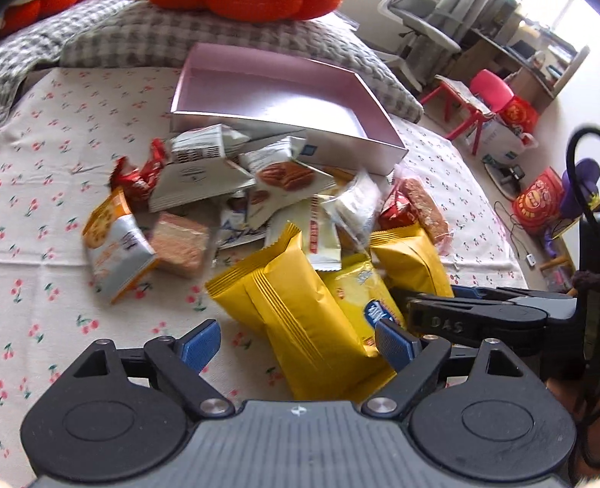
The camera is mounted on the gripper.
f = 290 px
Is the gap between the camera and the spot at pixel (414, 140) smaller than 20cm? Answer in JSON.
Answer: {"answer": false}
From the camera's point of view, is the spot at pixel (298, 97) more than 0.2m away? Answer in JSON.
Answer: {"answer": true}
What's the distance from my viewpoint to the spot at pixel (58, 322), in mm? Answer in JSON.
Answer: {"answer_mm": 135}
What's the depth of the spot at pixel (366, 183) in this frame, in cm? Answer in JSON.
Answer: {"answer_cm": 25.9}
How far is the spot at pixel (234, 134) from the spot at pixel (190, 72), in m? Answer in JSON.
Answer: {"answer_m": 0.191}
